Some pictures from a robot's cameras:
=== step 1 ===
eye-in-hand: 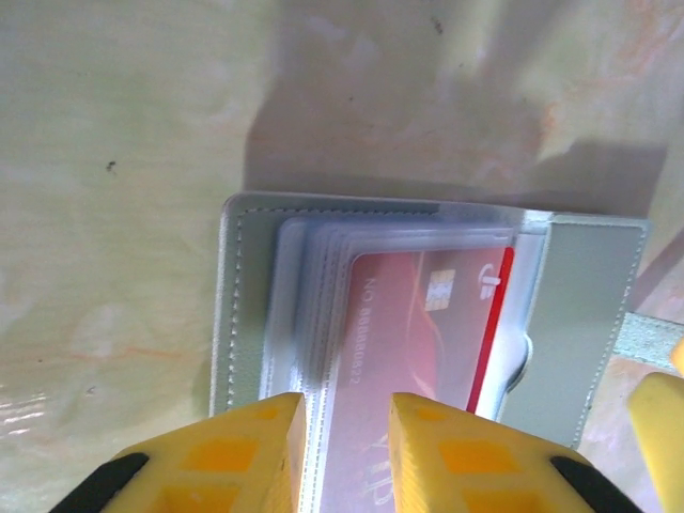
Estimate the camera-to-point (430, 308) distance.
0.107 m.

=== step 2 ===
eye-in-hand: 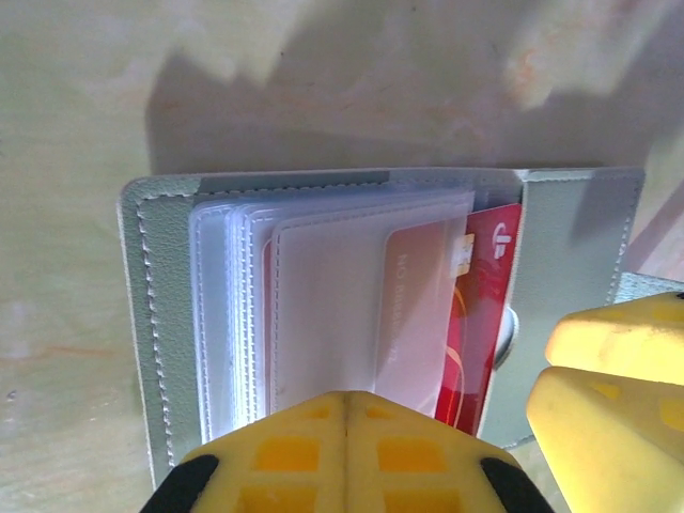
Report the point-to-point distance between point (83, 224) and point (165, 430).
0.047 m.

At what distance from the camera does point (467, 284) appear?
0.110 m.

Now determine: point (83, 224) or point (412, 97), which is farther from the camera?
Point (412, 97).

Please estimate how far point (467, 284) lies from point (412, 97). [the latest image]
0.049 m.

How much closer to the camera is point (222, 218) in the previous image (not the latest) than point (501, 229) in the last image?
0.024 m.

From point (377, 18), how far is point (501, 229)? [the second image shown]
0.061 m.

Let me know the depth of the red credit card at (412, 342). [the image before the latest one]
0.108 m.

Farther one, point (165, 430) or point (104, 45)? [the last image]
Point (165, 430).

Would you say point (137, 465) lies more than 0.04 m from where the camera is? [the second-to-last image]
Yes.

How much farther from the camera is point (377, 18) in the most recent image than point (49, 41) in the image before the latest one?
0.022 m.

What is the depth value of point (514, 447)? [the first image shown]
0.067 m.

